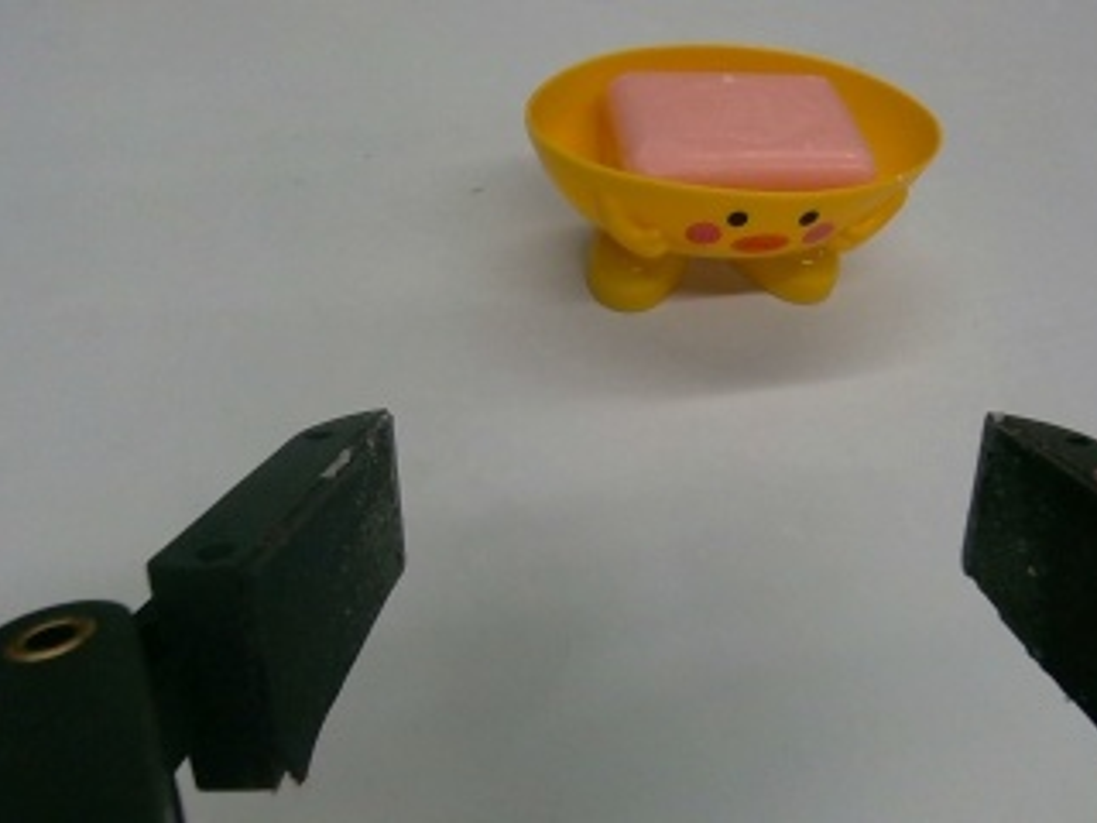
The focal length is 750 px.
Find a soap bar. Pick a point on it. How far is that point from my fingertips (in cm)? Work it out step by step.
Where the fingertips would meet: pixel (677, 461), depth ≈ 11.4 cm
Soap bar: pixel (731, 128), depth ≈ 21.8 cm
Forward = object depth − fingertip depth = 21.8 − 11.4 = 10.4 cm
Right of the fingertips ≈ 2.5 cm
Down from the fingertips ≈ -9.1 cm
Straight-line distance = √(forward² + right² + down²) = √(10.4² + 2.5² + (-9.1)²) = 14.0 cm
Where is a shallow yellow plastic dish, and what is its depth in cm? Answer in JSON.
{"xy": [642, 210], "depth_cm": 20.5}
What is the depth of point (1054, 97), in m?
0.365
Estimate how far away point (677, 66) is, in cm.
24.3
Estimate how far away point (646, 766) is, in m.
0.168
